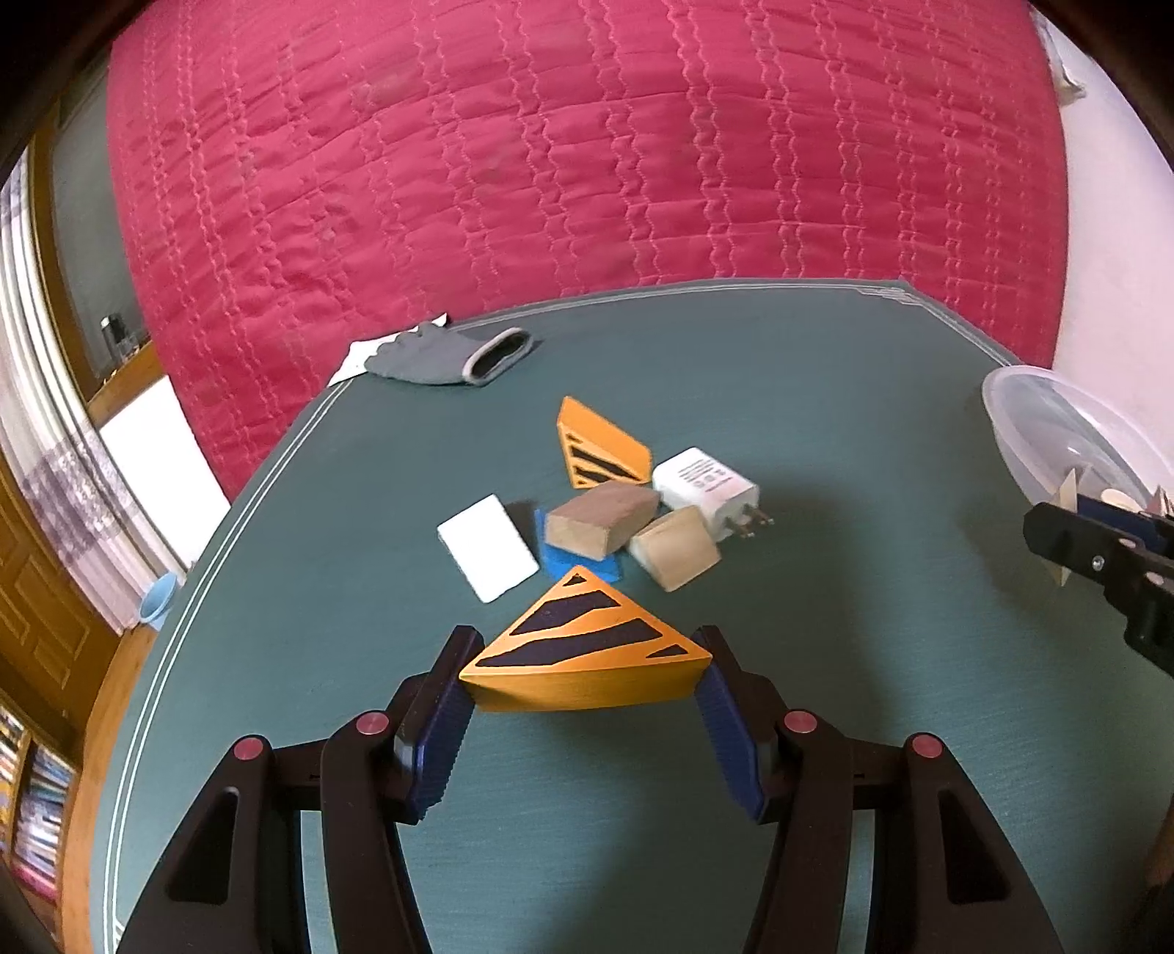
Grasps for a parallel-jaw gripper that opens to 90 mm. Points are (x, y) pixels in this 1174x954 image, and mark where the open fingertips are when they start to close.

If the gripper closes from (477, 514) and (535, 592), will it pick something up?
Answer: No

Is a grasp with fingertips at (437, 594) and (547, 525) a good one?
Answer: Yes

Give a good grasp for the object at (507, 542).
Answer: [[443, 587], [540, 530]]

